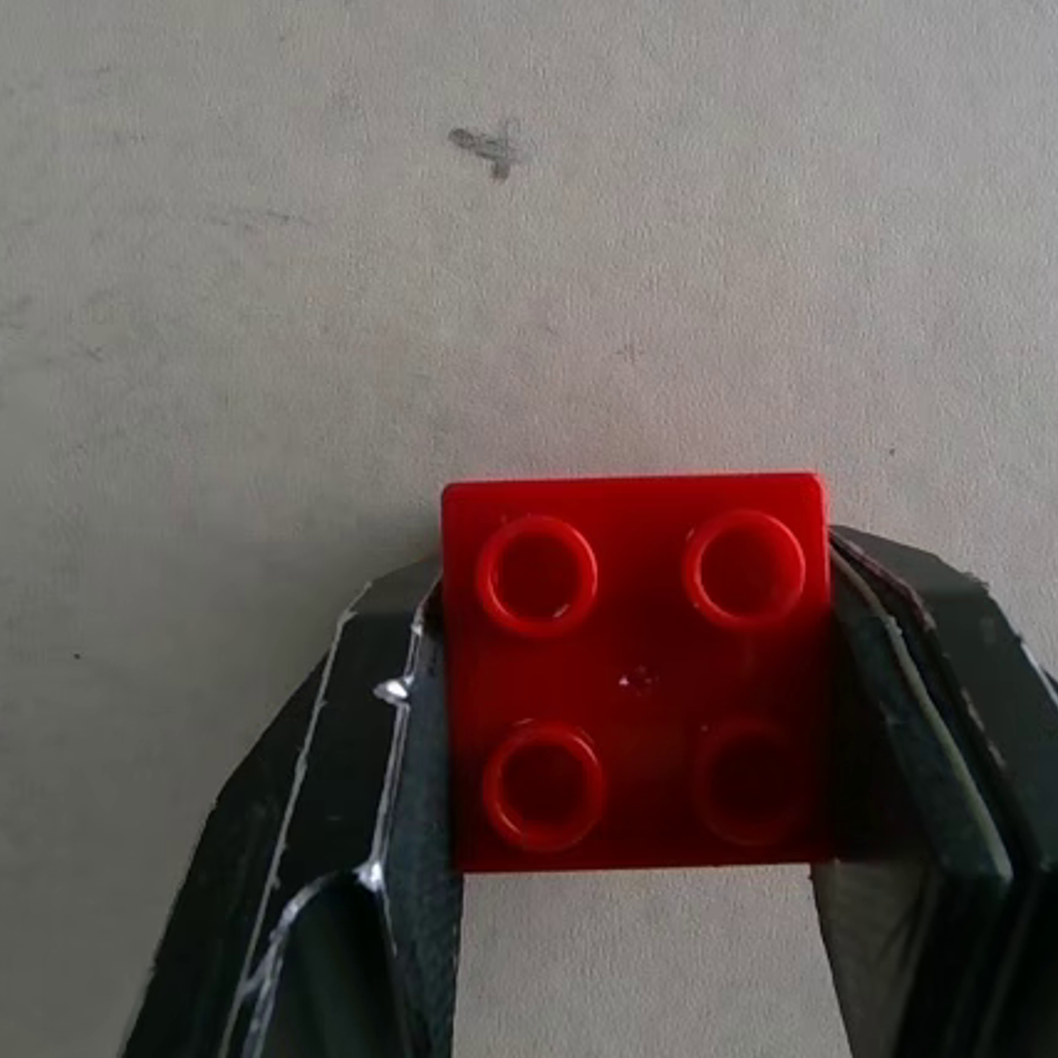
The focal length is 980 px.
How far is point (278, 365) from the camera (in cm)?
11.1
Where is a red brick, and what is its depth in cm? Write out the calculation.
Location: (635, 670)
Endpoints: (633, 479), (644, 868)
Apparent size = √((644 − 633)² + (868 − 479)²) = 389 px
Actual size ≈ 3.1 cm
Distance = focal length × actual size ÷ apparent size = 980 × 3.1 ÷ 389 = 7.8 cm
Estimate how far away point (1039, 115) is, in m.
0.118
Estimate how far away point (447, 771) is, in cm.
7.7
